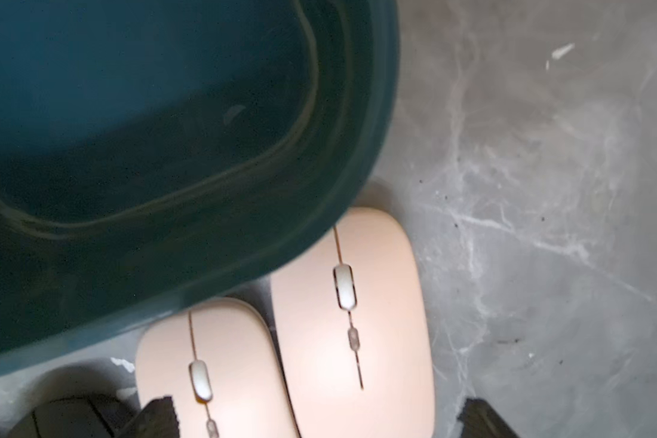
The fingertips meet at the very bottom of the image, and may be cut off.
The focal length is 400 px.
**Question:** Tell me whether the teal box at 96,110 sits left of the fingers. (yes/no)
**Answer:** yes

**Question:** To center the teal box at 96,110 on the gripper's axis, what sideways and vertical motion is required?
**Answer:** 8 cm to the left, 5 cm up

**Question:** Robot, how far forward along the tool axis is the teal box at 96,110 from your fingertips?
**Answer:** 8 cm

